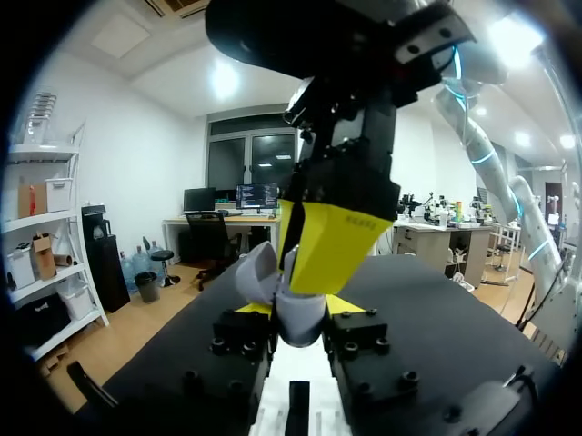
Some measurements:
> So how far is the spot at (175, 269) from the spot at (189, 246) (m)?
0.45
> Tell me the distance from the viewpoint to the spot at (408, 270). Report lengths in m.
0.52
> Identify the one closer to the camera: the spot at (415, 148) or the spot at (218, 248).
spot at (218, 248)
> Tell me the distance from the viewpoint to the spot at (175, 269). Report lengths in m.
2.27
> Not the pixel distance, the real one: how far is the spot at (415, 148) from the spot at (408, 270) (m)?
2.65
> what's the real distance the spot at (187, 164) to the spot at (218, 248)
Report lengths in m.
1.78
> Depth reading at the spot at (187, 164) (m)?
2.65
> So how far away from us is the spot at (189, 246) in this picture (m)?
2.60
